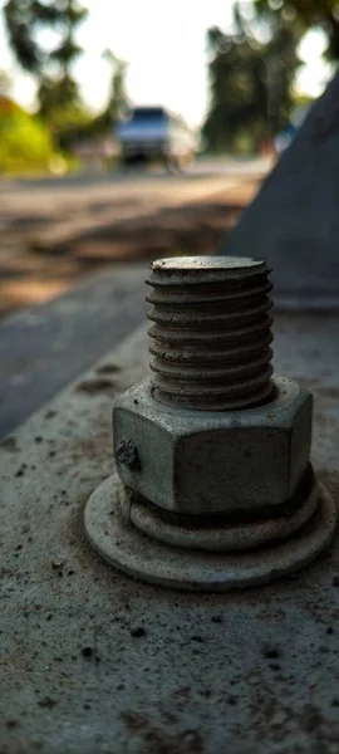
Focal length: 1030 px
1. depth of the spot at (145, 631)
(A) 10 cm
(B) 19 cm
(B)
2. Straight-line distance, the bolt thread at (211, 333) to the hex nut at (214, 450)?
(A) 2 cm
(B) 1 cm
(A)
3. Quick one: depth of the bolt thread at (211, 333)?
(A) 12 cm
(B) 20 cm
(B)
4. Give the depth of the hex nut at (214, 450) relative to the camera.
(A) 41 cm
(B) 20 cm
(B)
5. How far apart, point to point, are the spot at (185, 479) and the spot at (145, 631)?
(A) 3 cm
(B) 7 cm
(A)
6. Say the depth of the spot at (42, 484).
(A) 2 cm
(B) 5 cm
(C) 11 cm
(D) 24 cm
(D)
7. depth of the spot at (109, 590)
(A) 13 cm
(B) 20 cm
(B)
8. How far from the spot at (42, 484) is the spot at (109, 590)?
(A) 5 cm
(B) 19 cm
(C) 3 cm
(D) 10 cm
(A)
